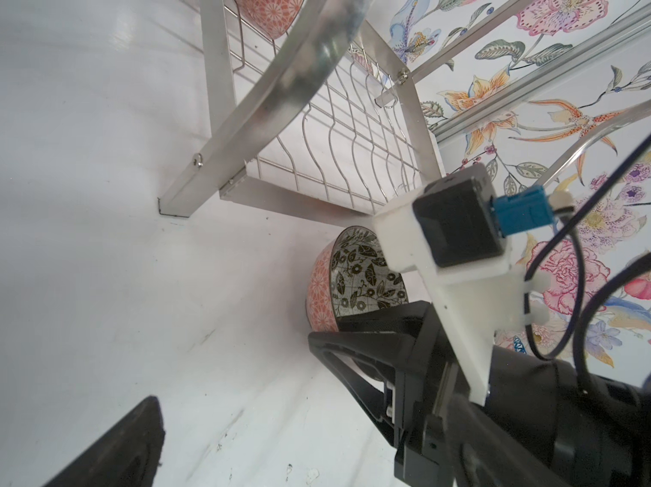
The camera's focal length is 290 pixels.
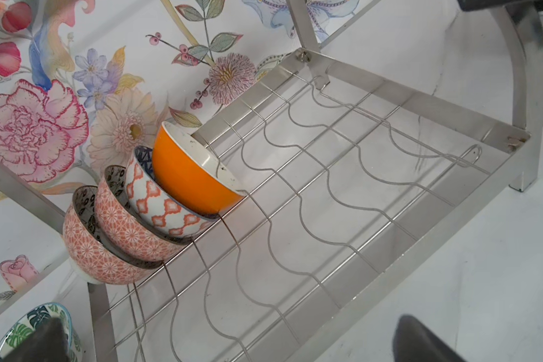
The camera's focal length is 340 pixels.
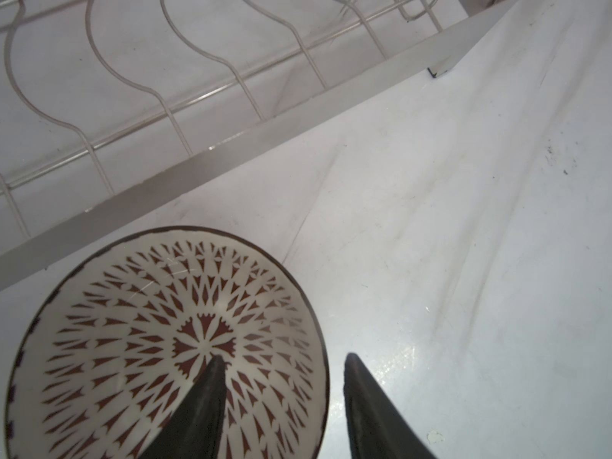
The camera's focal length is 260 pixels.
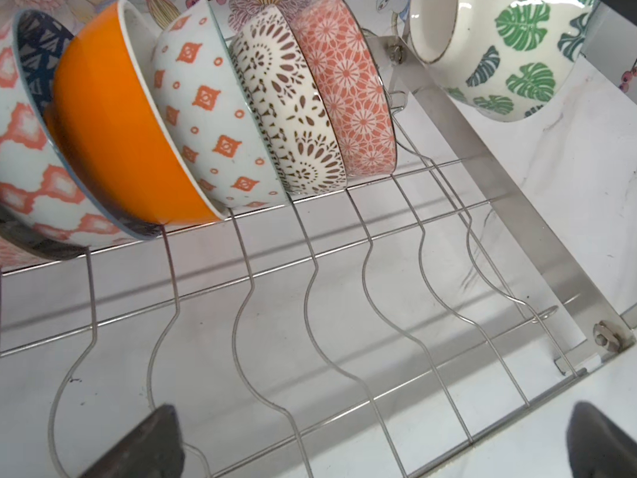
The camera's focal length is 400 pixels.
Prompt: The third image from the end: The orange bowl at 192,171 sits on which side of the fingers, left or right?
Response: left

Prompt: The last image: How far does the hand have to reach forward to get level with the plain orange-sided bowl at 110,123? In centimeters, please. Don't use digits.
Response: ten centimetres

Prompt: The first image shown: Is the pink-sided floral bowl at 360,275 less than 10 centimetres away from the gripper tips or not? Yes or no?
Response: no

